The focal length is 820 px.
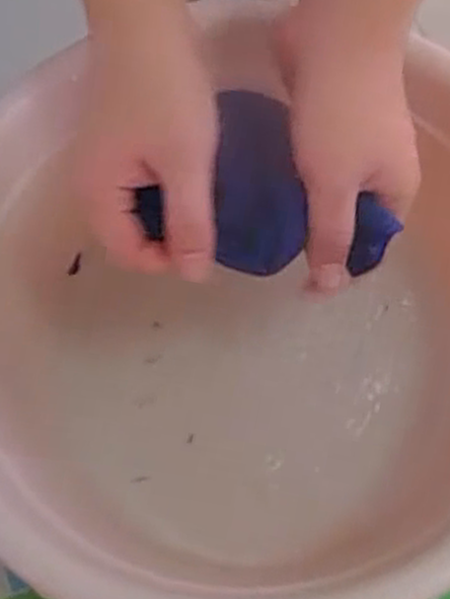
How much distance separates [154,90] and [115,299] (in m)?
0.205

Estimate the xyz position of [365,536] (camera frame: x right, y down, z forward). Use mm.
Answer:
(85, 142, 480)

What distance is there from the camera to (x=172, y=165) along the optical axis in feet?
1.268

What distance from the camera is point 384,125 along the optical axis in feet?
1.280

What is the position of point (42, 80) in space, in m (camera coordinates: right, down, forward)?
(-0.103, -0.125, 0.480)

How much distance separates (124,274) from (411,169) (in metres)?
0.232

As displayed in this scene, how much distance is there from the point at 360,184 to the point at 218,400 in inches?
7.94

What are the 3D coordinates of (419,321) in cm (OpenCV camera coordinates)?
(13.2, 1.5, 54.3)

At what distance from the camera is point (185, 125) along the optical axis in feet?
1.268

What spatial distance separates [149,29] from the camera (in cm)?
38.6

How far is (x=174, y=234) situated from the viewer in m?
0.388

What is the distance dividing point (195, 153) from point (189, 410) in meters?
0.208

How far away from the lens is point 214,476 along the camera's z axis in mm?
517

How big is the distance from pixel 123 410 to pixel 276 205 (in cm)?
19.6

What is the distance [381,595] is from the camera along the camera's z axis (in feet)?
1.206

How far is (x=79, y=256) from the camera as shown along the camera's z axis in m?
0.562

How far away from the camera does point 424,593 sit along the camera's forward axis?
1.182 feet
